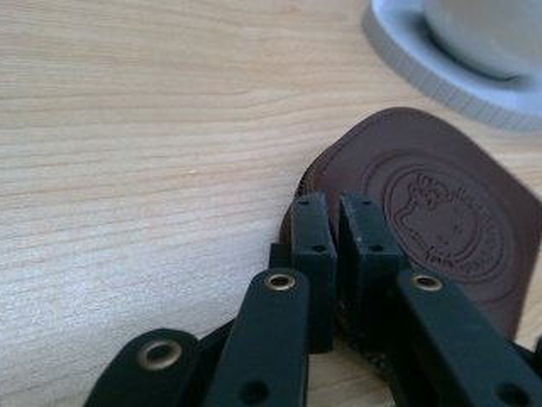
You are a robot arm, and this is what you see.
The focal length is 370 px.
### Give an estimate of the distance between the point at (44, 92) and the point at (24, 161). I need it in centimetres.
3.7

### The point at (349, 104) and the point at (185, 190): which of them is farther from the lens?
point at (349, 104)

### the point at (41, 326) further from lens than the point at (44, 92)
No.

### Please estimate how far the point at (268, 70) lies from the point at (185, 190). I need it in centimetres.
9.8

### Give me the depth of the point at (24, 161). I need it in centimetres.
12.9

### Between the point at (320, 27) and the point at (268, 70), which is further from where the shot was taken?
point at (320, 27)

### Give the 3D distance separating the point at (349, 104) and the point at (320, 27). I need it in centimetres.
8.2

